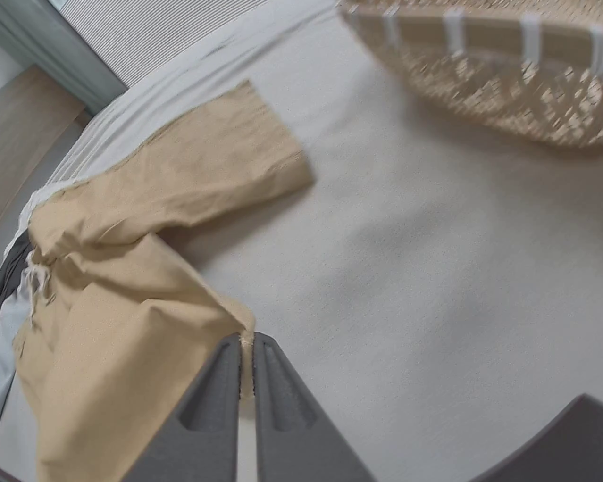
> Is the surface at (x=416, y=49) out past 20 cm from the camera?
no
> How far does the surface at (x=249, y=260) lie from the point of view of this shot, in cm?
roughly 15.6 cm
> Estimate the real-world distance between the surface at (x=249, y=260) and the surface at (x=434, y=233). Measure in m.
roughly 0.107 m
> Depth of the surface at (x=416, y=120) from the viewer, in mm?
roughly 148 mm
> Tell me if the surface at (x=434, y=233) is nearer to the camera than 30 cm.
yes
